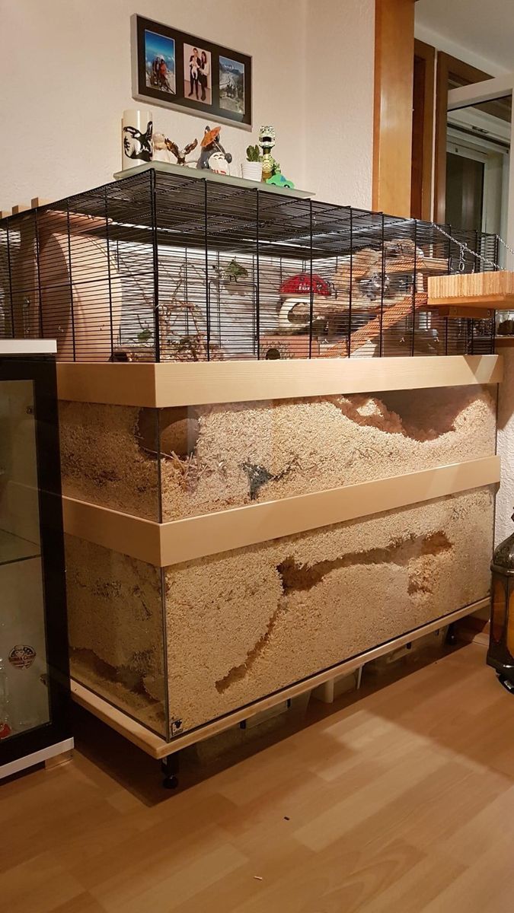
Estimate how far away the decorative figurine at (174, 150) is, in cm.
197.4
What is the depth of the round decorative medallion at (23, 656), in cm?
164.0
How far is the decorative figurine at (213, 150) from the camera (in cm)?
199.5
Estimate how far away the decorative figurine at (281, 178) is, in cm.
215.4
